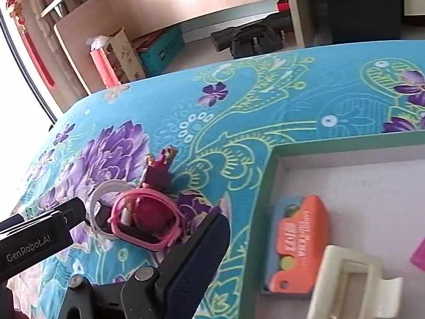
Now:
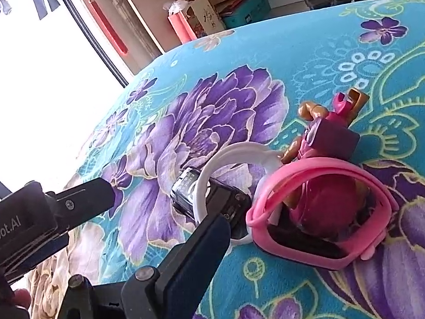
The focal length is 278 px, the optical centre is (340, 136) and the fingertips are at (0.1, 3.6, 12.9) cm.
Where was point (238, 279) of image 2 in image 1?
[115, 261]
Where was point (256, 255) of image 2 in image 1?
[124, 247]
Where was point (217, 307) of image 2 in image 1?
[104, 278]
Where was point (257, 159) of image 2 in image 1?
[122, 189]
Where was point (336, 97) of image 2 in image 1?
[161, 151]
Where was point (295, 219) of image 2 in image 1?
[136, 221]
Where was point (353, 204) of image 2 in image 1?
[161, 214]
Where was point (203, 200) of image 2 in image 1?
[94, 213]
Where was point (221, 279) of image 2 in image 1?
[107, 262]
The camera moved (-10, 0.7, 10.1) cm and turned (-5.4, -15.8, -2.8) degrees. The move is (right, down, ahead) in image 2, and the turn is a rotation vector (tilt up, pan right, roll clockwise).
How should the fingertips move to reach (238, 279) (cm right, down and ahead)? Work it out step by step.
Same point in image 1: (115, 261)
Lens distortion: too large to triangulate
Estimated depth ~ 13.2 cm
Right of the camera ~ -5.6 cm
Down from the camera ~ 7.9 cm
From the fingertips = (right, down, depth) - fingertips = (-5.6, 7.9, 13.2) - (0.1, 3.6, 12.9) = (-5.7, 4.3, 0.3) cm
Between the fingers? no
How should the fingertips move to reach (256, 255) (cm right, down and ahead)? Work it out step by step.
Same point in image 1: (124, 247)
Lens distortion: too large to triangulate
Estimated depth ~ 14.1 cm
Right of the camera ~ -4.8 cm
Down from the camera ~ 6.7 cm
From the fingertips = (right, down, depth) - fingertips = (-4.8, 6.7, 14.1) - (0.1, 3.6, 12.9) = (-4.9, 3.1, 1.2) cm
Between the fingers? no
